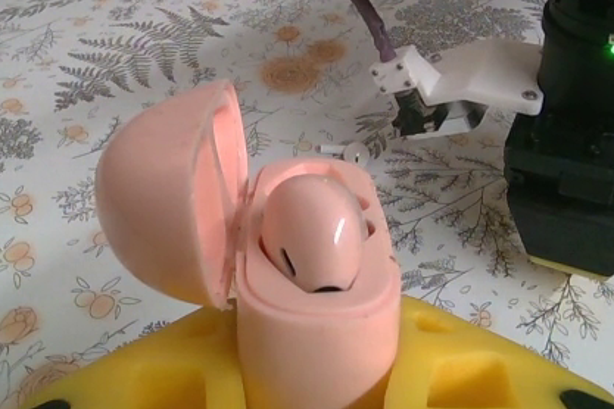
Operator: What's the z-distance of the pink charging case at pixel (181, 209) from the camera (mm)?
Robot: 60 millimetres
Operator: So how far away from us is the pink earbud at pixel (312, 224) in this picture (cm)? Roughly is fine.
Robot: 7 centimetres
